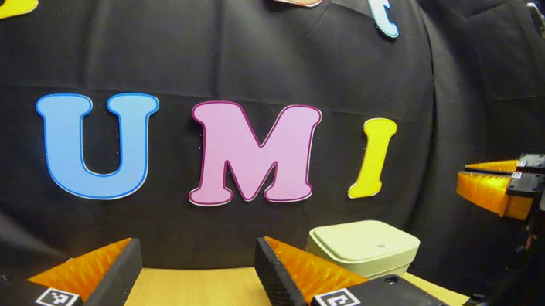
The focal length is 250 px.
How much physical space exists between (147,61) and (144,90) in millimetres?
85

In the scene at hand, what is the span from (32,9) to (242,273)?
3.831ft

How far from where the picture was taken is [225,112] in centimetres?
57.8

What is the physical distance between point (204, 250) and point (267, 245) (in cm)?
61.3

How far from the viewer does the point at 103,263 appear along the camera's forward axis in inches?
3.70

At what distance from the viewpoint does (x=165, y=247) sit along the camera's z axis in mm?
624

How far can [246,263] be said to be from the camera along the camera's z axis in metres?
0.732

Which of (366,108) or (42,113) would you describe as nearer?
(42,113)

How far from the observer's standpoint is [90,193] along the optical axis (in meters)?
0.485

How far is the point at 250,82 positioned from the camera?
593 mm

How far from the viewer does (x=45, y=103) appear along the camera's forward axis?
0.404 m

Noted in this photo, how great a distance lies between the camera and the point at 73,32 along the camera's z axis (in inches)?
16.05

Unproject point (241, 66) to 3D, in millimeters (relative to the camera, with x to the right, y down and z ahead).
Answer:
(-68, -245, 581)

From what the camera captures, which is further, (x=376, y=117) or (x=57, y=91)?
(x=376, y=117)

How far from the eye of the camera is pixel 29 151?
0.402m

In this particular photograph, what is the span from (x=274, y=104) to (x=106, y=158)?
44.6cm

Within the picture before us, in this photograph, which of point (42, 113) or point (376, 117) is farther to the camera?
point (376, 117)

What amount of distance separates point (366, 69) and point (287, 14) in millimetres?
307

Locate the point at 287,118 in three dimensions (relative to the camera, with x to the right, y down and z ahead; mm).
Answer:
(43, -100, 643)

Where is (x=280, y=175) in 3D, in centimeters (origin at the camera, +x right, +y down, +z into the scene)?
(2.2, 6.6, 66.4)

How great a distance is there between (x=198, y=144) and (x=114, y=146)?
0.669ft
